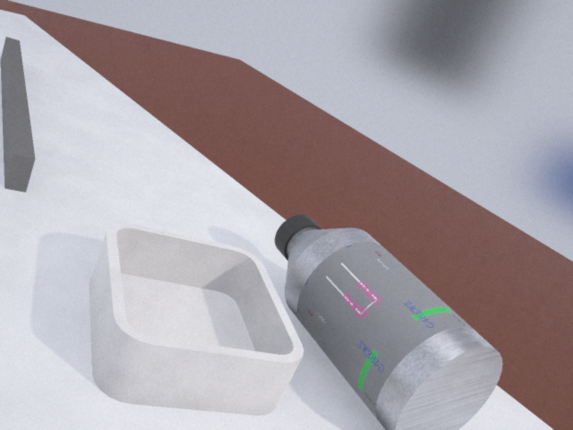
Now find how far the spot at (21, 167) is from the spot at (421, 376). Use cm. 26.1 cm
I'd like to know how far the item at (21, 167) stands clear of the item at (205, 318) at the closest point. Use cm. 8.7 cm
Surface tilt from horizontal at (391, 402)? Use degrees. 82°
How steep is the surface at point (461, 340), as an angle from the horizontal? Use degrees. 16°
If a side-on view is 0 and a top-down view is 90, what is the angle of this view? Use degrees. 20°
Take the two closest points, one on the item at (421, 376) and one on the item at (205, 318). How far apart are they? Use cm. 1.5 cm
